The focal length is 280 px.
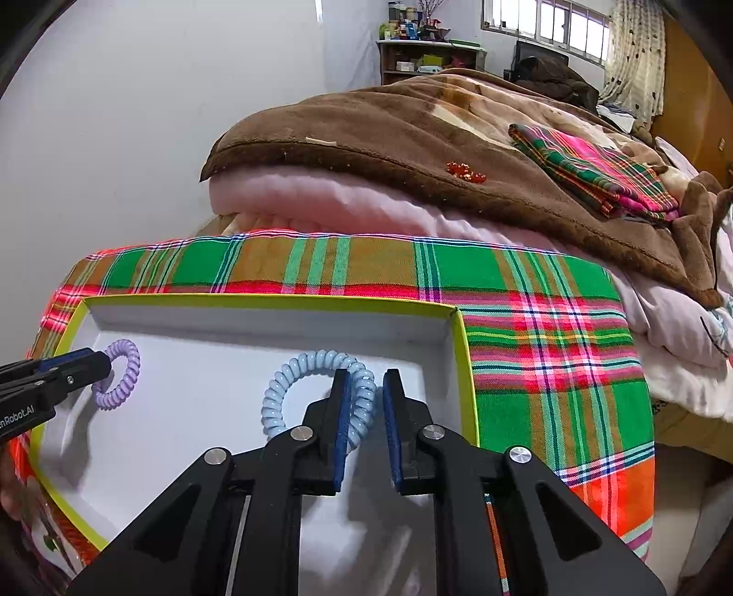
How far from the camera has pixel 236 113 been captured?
84.3cm

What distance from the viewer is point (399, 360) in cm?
13.9

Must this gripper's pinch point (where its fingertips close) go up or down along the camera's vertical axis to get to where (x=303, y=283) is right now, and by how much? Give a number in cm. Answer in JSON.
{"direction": "up", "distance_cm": 5.2}

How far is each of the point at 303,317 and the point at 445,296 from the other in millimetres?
83

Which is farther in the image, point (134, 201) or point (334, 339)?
point (134, 201)

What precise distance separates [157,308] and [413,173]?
269 mm

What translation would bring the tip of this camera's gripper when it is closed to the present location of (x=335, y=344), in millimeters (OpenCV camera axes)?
(-16, -18, 14)

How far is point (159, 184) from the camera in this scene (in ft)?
2.319

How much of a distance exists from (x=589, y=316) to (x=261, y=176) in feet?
1.185

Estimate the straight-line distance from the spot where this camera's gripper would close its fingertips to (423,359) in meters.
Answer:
0.031

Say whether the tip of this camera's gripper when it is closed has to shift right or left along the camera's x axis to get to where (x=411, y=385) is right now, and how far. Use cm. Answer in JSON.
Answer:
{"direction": "right", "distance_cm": 2.1}

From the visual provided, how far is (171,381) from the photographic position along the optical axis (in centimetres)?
13.6

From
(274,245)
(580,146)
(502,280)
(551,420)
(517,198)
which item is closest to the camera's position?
(551,420)

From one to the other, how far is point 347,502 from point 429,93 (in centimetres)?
67.1

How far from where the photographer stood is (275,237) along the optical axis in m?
0.199

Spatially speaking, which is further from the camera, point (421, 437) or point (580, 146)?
point (580, 146)

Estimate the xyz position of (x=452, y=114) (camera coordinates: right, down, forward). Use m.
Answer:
(0.164, -0.358, 0.417)

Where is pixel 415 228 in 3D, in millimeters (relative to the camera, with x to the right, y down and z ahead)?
(53, -82, 281)

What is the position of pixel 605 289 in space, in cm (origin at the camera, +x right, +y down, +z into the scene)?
(18.5, -1.4, 15.7)

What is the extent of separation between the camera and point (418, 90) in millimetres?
461

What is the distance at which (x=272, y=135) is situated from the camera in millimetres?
305

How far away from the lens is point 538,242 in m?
0.253

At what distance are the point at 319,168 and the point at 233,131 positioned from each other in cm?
19.5

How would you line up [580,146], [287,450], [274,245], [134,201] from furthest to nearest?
[134,201], [580,146], [274,245], [287,450]

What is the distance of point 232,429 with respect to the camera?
0.394 feet

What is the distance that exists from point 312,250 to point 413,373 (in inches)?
4.24

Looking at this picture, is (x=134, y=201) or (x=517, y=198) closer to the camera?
(x=517, y=198)
